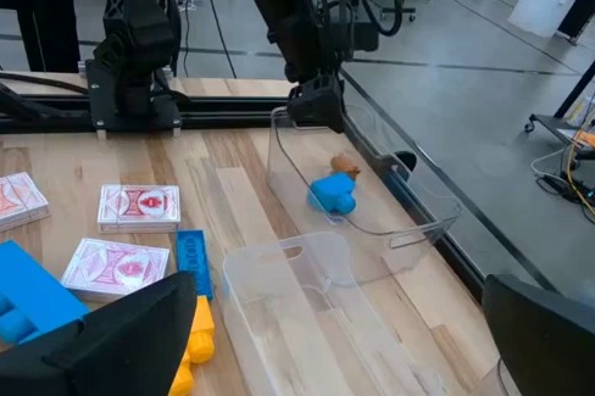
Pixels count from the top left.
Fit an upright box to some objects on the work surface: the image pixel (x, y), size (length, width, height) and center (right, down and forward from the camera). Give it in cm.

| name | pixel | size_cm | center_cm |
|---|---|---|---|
| playing card box | [122, 208] | [8.9, 6.4, 1.8] | [-19.3, 1.7, 49.1] |

